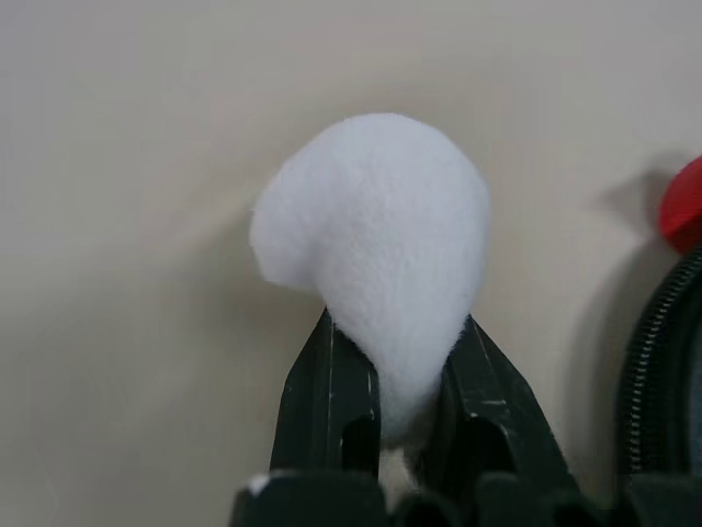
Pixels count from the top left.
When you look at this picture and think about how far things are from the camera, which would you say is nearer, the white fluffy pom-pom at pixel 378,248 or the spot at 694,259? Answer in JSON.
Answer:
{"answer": "white fluffy pom-pom at pixel 378,248"}
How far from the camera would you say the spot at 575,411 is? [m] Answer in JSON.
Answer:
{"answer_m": 0.10}
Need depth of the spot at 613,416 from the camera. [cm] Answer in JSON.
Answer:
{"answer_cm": 10}
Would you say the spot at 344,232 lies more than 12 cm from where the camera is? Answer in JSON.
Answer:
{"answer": false}
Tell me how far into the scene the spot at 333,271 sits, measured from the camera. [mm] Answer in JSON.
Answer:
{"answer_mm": 68}
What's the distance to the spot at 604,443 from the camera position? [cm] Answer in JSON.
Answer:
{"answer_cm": 10}
